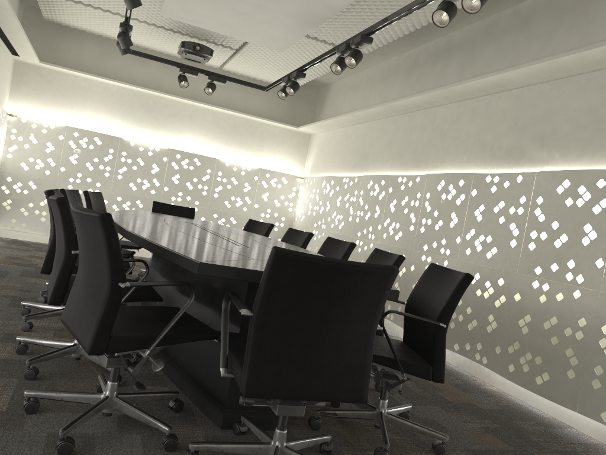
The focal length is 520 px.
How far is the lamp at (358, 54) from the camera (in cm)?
342.2
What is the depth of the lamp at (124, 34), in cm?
405.9
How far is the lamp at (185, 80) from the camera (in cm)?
507.7
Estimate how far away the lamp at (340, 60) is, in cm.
363.0
